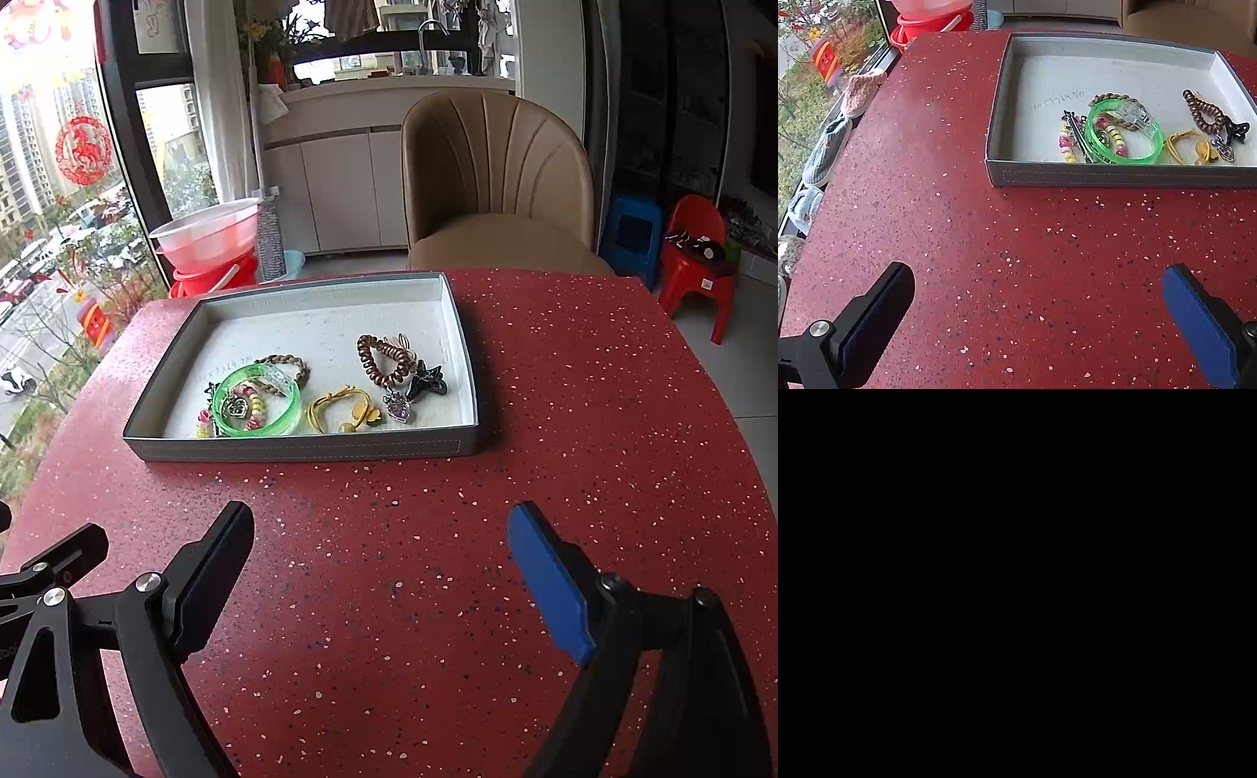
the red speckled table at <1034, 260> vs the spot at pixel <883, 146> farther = spot at pixel <883, 146>
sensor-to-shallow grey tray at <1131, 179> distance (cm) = 23.0
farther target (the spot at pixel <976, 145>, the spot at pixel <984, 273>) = spot at pixel <976, 145>
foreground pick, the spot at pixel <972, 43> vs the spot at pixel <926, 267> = spot at pixel <926, 267>
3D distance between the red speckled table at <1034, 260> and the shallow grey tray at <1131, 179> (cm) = 10.1
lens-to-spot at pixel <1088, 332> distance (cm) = 18.6
